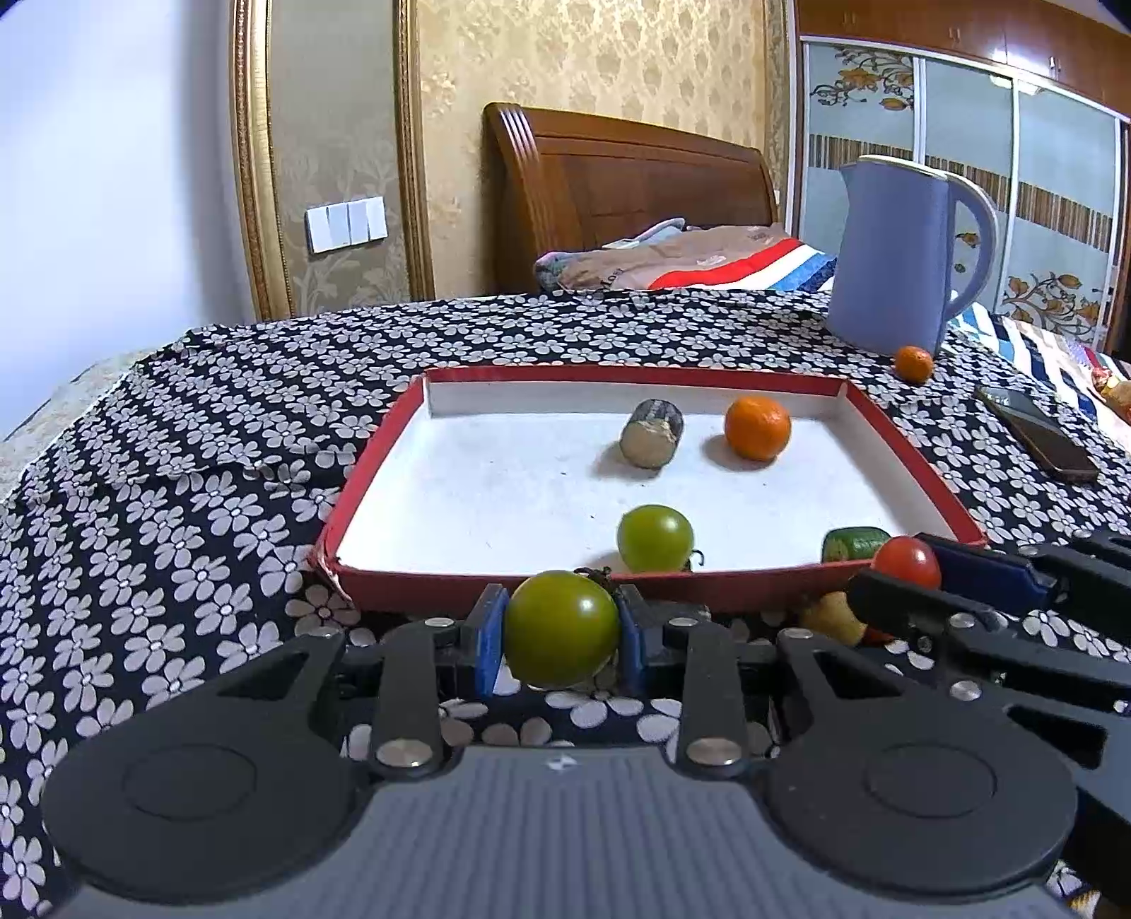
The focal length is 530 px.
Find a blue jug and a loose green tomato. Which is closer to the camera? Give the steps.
Blue jug: at (905, 255), depth: about 46.5 cm
Loose green tomato: at (656, 539), depth: about 22.7 cm
Comparison: 22.7 < 46.5
Answer: loose green tomato
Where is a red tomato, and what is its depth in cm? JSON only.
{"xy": [907, 564], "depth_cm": 14.1}
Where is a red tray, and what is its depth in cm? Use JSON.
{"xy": [368, 488], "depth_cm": 26.6}
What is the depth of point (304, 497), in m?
0.30
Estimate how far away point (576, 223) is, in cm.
130.9
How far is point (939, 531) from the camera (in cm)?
24.6
